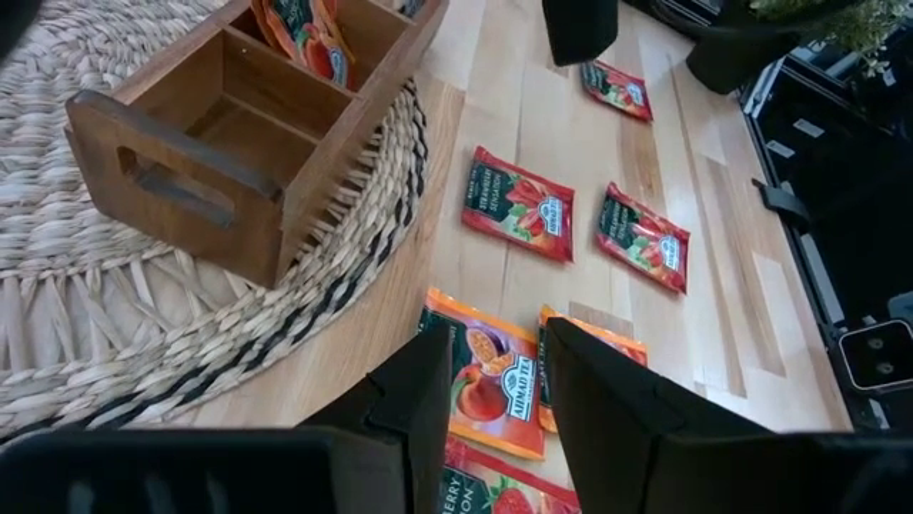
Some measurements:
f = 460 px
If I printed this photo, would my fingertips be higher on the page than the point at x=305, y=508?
Yes.
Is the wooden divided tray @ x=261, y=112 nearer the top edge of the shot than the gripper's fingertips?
Yes.
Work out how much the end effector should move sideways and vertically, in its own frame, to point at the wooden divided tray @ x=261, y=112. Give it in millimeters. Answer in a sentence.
To center the wooden divided tray @ x=261, y=112 on the tool axis, the gripper moves 111 mm left and 47 mm up.
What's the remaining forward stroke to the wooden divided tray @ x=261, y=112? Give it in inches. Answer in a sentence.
Depth-wise, along the approach, the wooden divided tray @ x=261, y=112 lies in front of the fingers by 5.8 in.
